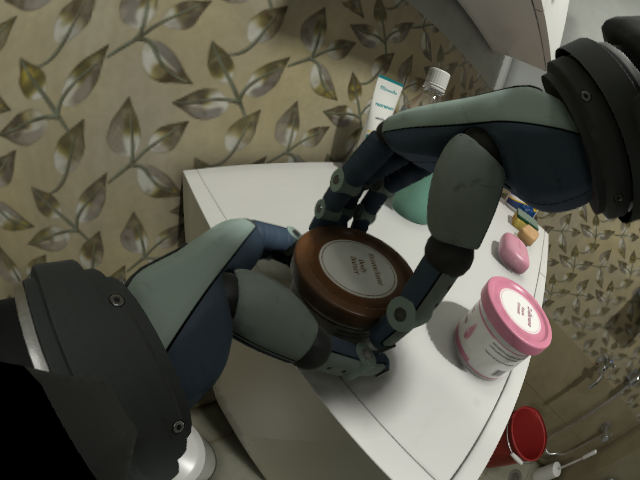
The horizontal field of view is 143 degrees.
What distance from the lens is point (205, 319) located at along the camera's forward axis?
0.198ft

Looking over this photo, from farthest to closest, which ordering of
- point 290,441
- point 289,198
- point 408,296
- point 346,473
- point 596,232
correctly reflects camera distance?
point 596,232, point 289,198, point 290,441, point 346,473, point 408,296

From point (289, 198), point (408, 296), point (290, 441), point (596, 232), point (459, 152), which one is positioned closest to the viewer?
point (459, 152)

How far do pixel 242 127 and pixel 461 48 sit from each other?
0.56 m

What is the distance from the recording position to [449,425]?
0.371 feet

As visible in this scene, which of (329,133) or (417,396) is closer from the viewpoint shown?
(417,396)

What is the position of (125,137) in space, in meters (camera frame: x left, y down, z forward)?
(0.214, -0.113, 0.208)

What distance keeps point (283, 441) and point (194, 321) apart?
241 mm

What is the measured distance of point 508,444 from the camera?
584 mm

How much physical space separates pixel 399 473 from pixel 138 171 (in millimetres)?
359

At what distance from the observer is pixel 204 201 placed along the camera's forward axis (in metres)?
0.24

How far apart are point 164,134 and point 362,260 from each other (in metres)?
0.26

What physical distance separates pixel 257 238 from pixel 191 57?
0.794 ft

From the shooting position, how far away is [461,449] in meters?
0.10

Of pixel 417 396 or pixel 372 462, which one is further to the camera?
pixel 417 396

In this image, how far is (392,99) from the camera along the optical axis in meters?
0.33

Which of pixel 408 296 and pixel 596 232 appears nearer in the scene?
pixel 408 296

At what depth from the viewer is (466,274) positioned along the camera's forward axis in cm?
25.3

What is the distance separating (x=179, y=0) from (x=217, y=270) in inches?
11.14

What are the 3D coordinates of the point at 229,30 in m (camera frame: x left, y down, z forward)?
(0.100, -0.231, 0.203)

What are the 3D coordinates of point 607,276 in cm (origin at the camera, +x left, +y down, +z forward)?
(-103.4, 13.1, 48.7)

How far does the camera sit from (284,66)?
272 millimetres

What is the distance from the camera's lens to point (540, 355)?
722 mm
